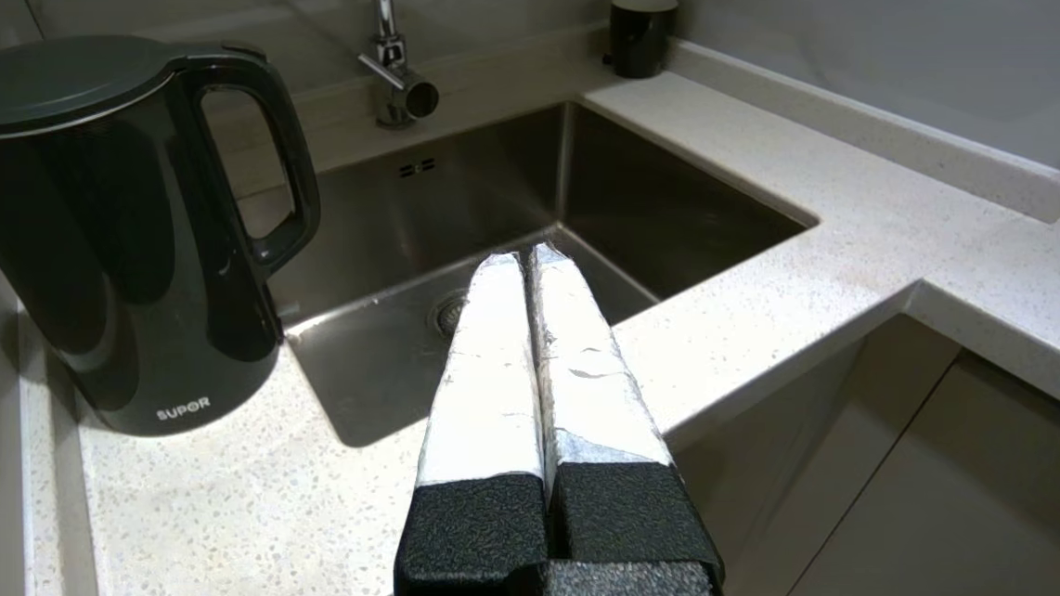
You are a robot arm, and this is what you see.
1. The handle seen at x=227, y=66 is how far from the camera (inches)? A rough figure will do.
Depth: 14 inches.
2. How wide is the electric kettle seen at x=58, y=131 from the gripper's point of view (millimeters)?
It's about 194 millimeters across.
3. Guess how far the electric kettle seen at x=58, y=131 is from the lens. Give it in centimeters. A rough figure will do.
Roughly 28 centimeters.
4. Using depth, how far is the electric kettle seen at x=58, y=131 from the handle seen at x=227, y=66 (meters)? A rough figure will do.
The distance is about 0.10 meters.
